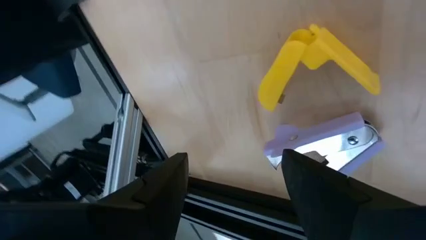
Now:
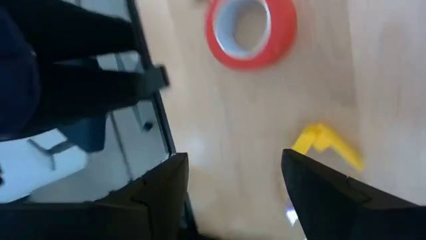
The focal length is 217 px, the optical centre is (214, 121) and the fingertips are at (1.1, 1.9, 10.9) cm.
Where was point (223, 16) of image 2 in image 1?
out of view
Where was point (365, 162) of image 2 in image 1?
[381, 83]
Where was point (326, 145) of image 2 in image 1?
[323, 60]
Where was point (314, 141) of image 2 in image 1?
[304, 54]
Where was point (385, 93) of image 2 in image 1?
out of view
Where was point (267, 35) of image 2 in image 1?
out of view
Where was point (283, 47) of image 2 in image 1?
out of view
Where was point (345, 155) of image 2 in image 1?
[355, 74]
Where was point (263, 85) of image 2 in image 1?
out of view
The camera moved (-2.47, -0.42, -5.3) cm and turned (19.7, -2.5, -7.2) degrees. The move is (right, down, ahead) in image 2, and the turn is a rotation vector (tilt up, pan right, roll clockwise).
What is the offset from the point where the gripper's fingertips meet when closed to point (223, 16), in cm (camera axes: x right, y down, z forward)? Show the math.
Match in image 1: out of view, so can't triangulate
Depth by eye ≈ 14.9 cm
Right of the camera = (x − centre x) × depth / focal length = (223 − 214) × 14.9 / 217 = 0.6 cm
Down from the camera = (y − centre y) × depth / focal length = (16 − 121) × 14.9 / 217 = -7.2 cm
Offset = (right, down, depth) − fingertips = (0.6, -7.2, 14.9) − (1.1, 1.9, 10.9) = (-0.5, -9.1, 4.0) cm
Between the fingers? no
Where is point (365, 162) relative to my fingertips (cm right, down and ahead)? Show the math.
Match in image 1: (381, 83)
Lens distortion: small
Corrected for the turn = (381, 83) rotated by (-19.7, 2.5, 7.2) degrees = (398, 181)
Parallax in x = 398 − 365 = 33 px
Pixels from centre = 398 − 214 = 184 px
Depth = (focal length × move right − pixels from centre × move ahead) / parallax = (217 × (-2.47) − 184 × (-5.3)) / 33 = (-535.99 − (-975.2)) / 33 = 439.21 / 33 = 13.3 cm
Right of the camera = (x − centre x) × depth / focal length = (365 − 214) × 13.3 / 217 = 9.3 cm
Down from the camera = (y − centre y) × depth / focal length = (162 − 121) × 13.3 / 217 = 2.5 cm
Offset = (right, down, depth) − fingertips = (9.3, 2.5, 13.3) − (1.1, 1.9, 10.9) = (8.2, 0.6, 2.4) cm
Between the fingers? no
